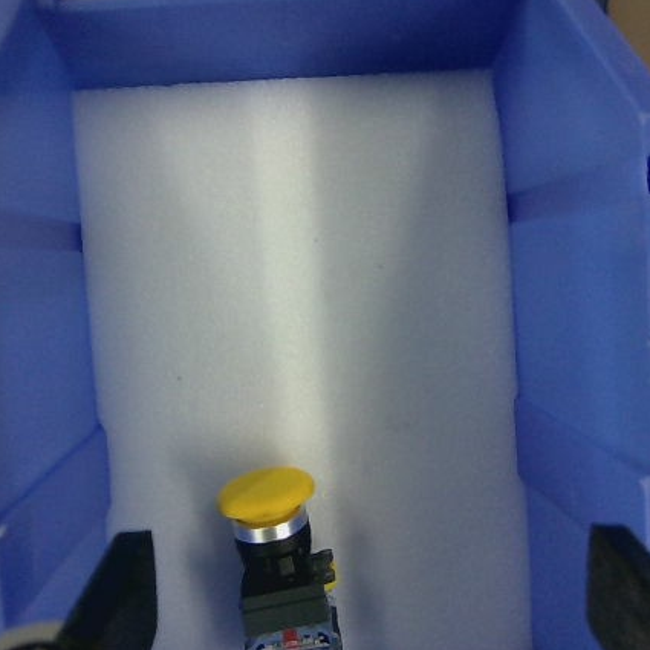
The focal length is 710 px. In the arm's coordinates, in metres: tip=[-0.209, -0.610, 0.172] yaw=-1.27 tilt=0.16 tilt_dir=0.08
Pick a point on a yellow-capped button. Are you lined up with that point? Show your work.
Yellow-capped button: at (259, 499)
Going straight down, the gripper lands at: (334, 443)
Error right in the image ≈ -0.030 m
Error up in the image ≈ -0.017 m
Image right, in the arm's axes = (cos(yaw), sin(yaw)) = (cos(-1.27), sin(-1.27)) = (0.296, -0.955)
Image up, in the arm's axes = (-sin(yaw), cos(yaw)) = (0.955, 0.296)
Move = error right × image right + error up × image up = -0.030 × (0.296, -0.955) + (-0.017) × (0.955, 0.296) = (-0.025, 0.024) m
Goal = tip + move = (-0.209, -0.610) + (-0.025, 0.024) = (-0.234, -0.586) m
Distance to move = √((-0.025)² + 0.024²) = 0.035 m
Lined up (within 0.02 m)? 0.035 ≥ 0.02, so no
